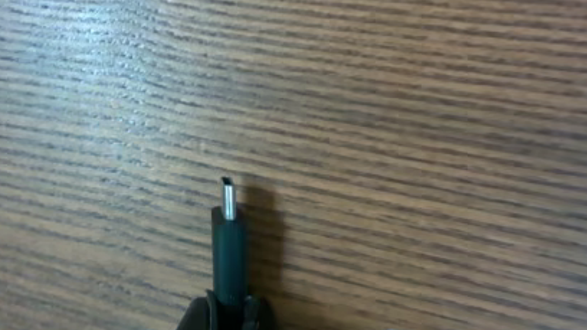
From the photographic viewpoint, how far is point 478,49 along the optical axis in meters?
0.091

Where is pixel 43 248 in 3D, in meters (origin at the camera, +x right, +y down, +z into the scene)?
(-0.059, 0.020, 0.104)

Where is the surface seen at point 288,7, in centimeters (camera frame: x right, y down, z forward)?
(-0.1, -3.2, 9.4)

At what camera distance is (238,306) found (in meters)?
0.093

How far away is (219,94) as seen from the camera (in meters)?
0.097

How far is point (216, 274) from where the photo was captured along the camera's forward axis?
94 mm

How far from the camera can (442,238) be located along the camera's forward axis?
0.308 ft

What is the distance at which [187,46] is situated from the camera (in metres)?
0.097

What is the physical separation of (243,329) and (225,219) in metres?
0.021

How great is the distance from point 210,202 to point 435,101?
0.049 meters

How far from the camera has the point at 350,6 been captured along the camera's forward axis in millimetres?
93

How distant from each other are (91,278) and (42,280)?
1.3 centimetres

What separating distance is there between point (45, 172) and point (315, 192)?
6.3cm

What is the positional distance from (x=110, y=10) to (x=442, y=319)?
0.094 m

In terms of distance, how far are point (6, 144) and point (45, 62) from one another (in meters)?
0.022

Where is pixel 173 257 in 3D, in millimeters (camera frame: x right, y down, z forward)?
(-26, 20, 100)

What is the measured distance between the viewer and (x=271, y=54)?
95mm

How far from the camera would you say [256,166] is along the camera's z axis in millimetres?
97
